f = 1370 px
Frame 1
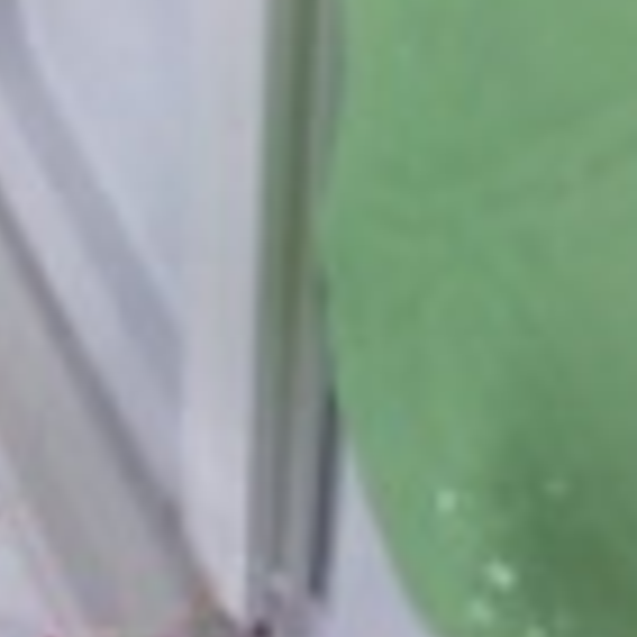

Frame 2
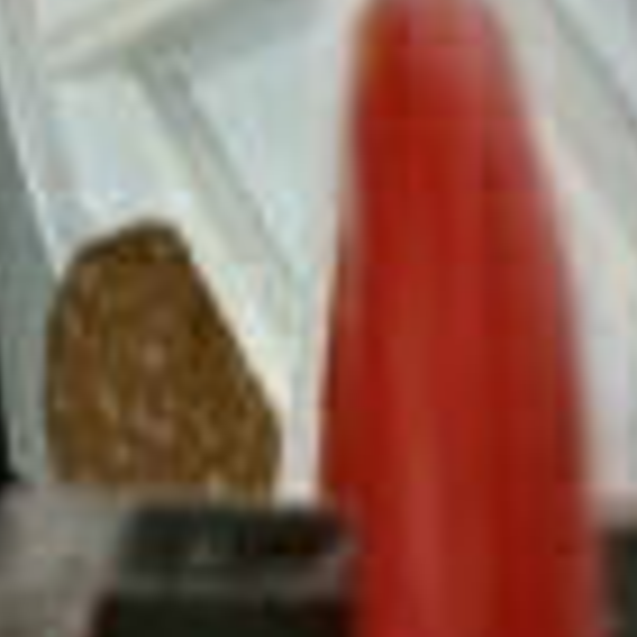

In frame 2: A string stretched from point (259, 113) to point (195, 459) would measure 2.5 inches.
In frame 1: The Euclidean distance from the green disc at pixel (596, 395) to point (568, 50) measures 0.7 inches.
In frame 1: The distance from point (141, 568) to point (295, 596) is 0.5 inches.
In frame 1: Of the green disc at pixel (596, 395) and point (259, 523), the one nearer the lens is the green disc at pixel (596, 395).
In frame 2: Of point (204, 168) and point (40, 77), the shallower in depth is point (204, 168).
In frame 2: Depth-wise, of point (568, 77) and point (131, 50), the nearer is point (568, 77).
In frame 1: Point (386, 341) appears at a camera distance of 3.6 inches.
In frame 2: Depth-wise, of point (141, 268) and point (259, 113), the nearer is point (259, 113).
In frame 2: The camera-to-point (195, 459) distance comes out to 9.5 inches.
